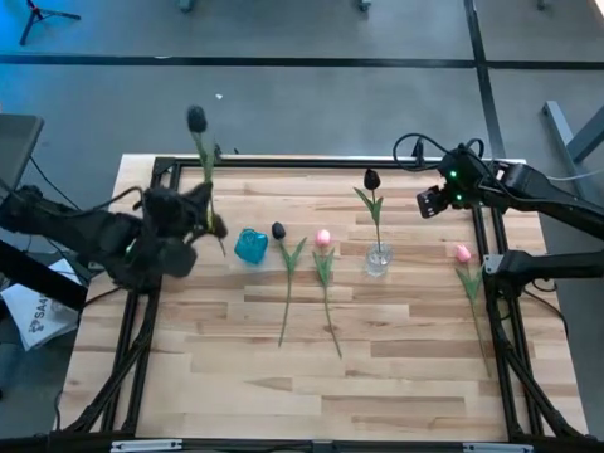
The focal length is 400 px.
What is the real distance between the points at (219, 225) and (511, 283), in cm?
66.6
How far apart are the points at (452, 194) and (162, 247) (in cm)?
58.2
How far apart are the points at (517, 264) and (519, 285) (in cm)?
5.4
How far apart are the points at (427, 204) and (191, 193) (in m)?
0.480
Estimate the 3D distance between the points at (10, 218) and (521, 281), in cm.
102.9
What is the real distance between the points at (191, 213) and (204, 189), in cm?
7.0
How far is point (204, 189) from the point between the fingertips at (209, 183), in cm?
2.5
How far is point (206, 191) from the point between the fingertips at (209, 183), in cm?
2.6
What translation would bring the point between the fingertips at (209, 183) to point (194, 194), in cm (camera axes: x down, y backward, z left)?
2.4, 2.6, 2.2
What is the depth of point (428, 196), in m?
0.847
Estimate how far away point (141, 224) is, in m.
0.662
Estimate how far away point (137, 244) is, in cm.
64.7
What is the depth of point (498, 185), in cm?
71.4
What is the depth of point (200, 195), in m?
0.758
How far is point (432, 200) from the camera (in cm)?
85.0
